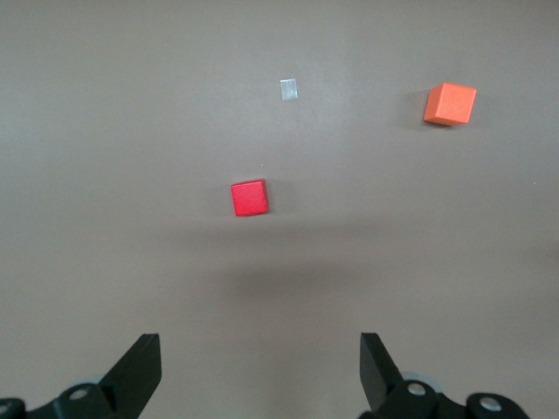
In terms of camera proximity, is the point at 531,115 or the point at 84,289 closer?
the point at 531,115

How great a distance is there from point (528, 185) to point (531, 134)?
8.1cm

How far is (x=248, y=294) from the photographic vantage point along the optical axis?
594mm

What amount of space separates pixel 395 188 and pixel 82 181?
1.713 feet

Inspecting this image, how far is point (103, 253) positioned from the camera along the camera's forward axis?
1.924ft

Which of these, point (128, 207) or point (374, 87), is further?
point (128, 207)

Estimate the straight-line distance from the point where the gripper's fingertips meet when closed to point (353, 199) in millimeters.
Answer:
425

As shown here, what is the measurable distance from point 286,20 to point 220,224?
1.112ft

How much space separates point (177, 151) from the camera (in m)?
0.553

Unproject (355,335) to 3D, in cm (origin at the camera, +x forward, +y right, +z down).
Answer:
(60.3, 13.2, 21.9)

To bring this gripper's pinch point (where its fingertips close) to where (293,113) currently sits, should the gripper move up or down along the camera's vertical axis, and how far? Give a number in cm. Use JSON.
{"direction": "up", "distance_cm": 22.1}

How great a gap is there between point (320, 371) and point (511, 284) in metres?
0.369

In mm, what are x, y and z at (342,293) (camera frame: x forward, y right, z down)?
(589, 106, 140)

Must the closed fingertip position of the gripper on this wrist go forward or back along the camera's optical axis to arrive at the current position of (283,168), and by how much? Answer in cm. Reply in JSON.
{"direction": "forward", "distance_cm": 39.1}

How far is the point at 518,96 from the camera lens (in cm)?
52.7

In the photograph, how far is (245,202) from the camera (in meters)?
0.515

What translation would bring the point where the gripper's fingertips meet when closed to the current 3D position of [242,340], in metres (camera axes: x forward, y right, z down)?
(0.445, -0.061, 0.168)

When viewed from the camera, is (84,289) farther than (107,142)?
Yes

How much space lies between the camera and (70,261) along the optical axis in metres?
0.590

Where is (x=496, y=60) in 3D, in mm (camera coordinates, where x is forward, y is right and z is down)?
(518, 331, -236)

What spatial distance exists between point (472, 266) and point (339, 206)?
253mm

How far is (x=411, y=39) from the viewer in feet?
1.691

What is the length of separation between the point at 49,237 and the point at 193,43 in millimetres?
412

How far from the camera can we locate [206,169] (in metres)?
0.558

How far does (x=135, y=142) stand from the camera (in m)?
0.552
